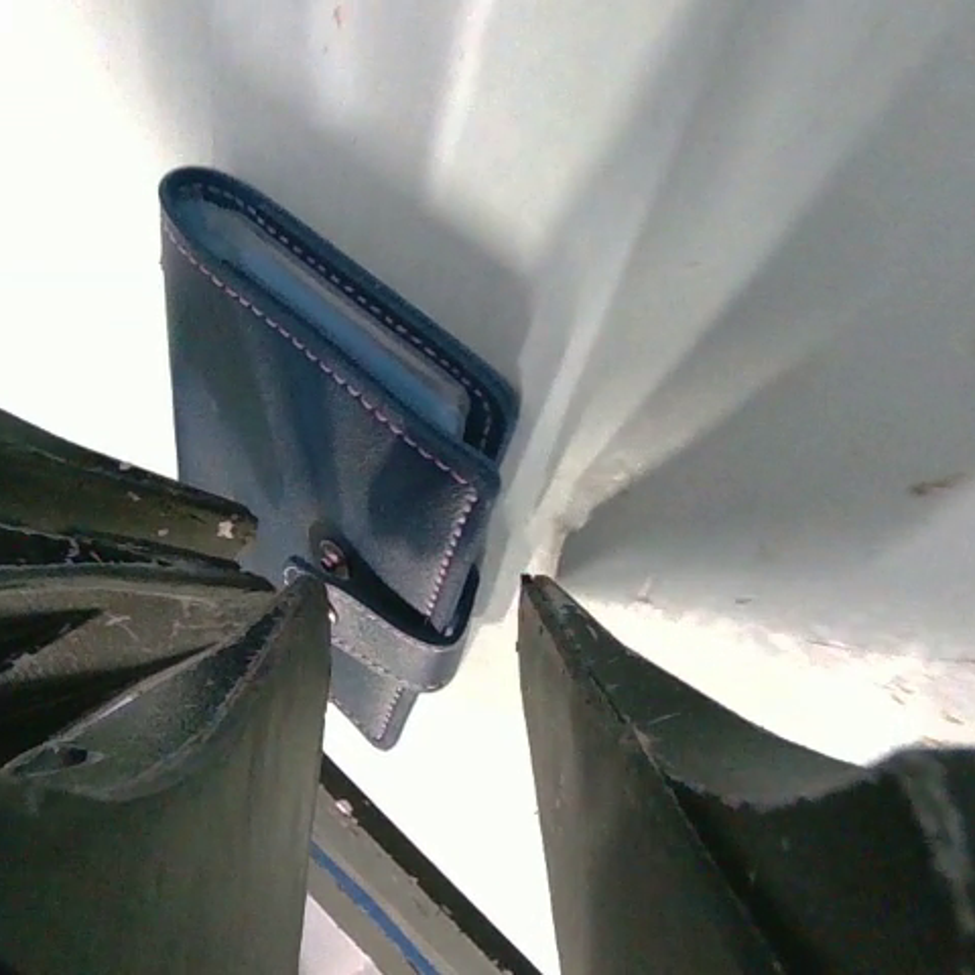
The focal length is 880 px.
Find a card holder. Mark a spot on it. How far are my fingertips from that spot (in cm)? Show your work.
Where the fingertips would meet: pixel (422, 592), depth ≈ 14.9 cm
Card holder: pixel (344, 415), depth ≈ 13.4 cm
Forward = object depth - fingertip depth = 13.4 - 14.9 = -1.5 cm
Right of the fingertips ≈ -1.2 cm
Down from the fingertips ≈ -2.9 cm
Distance = √(forward² + right² + down²) = √((-1.5)² + (-1.2)² + (-2.9)²) = 3.5 cm
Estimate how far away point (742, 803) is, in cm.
4.5
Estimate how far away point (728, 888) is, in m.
0.05
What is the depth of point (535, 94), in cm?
10.3
